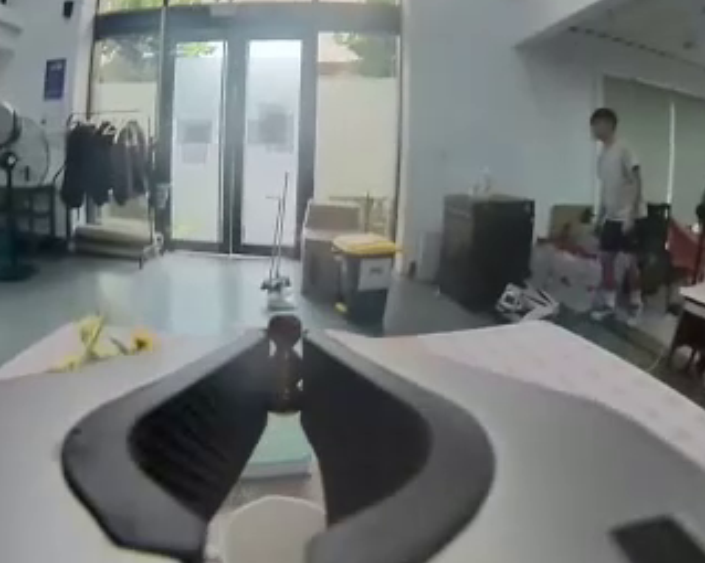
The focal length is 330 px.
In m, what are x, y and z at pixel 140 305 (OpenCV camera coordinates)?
(-1.572, 0.269, 2.276)

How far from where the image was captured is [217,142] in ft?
10.140

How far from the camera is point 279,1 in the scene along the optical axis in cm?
252.7

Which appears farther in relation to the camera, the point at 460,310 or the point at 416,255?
the point at 416,255

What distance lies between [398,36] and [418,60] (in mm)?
433

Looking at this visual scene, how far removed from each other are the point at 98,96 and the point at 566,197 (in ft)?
18.293

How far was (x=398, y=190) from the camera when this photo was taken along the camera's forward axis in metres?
3.434

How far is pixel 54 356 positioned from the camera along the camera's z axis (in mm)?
510

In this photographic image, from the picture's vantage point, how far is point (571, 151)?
131.55 inches

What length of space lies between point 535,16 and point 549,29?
0.217 meters

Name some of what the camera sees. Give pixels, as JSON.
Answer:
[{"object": "spoon", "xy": [283, 383]}, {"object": "white cup", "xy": [264, 557]}]

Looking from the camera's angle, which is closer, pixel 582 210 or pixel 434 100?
pixel 434 100

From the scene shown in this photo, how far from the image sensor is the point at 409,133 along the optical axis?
305.8 centimetres

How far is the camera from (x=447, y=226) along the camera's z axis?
9.589ft

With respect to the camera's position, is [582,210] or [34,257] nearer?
[34,257]

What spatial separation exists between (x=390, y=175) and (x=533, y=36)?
80.16 inches

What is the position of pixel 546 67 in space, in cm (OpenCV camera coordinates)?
(224.2, -211.6, 296.1)

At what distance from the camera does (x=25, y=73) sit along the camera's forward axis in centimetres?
214.9
